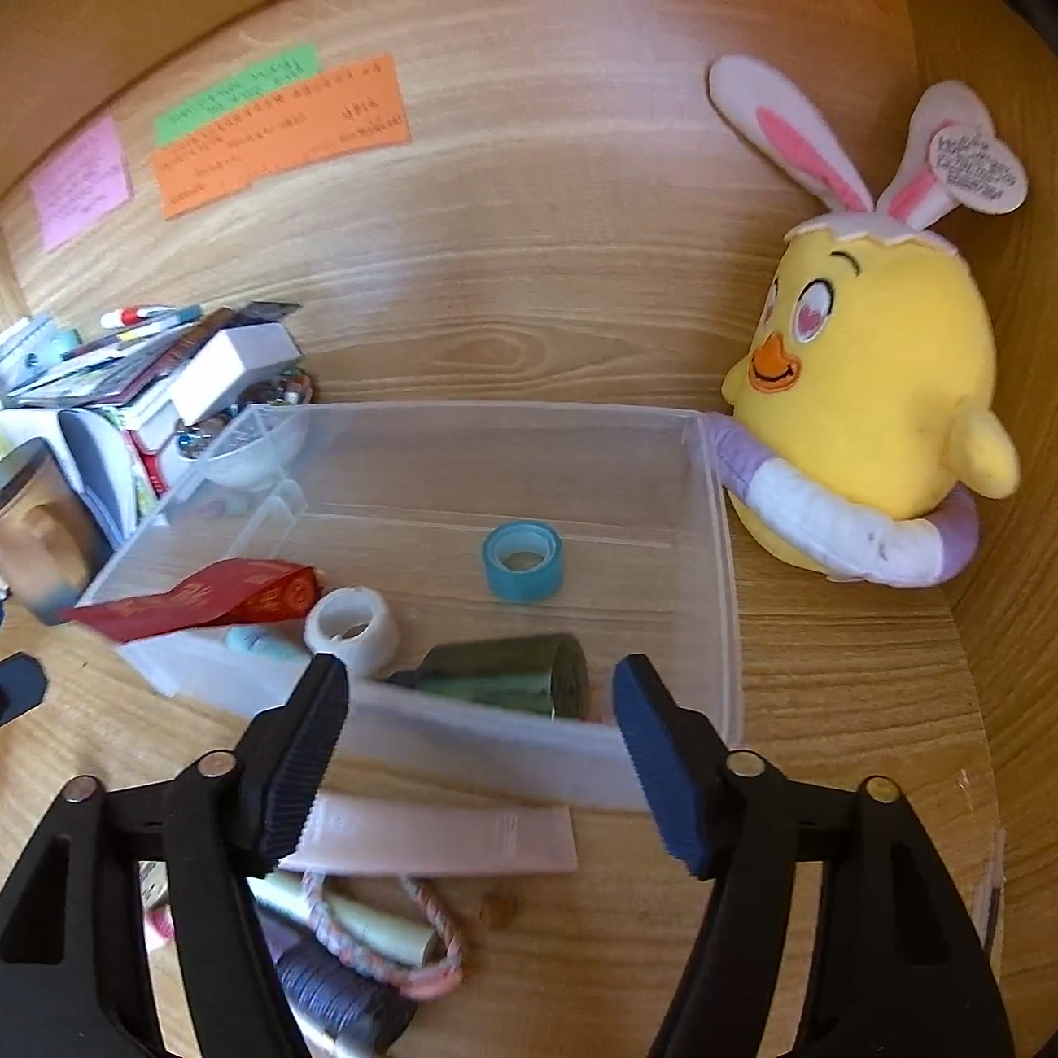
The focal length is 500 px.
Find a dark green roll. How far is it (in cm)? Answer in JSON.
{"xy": [511, 675], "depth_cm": 16.2}
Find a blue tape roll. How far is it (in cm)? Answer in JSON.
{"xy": [522, 561], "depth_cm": 24.7}
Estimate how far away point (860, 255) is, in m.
0.133
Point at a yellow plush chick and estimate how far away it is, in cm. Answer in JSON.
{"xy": [869, 391], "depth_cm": 13.8}
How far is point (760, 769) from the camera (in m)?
0.069
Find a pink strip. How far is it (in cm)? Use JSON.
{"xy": [438, 838], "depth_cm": 15.2}
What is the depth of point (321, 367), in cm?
35.2
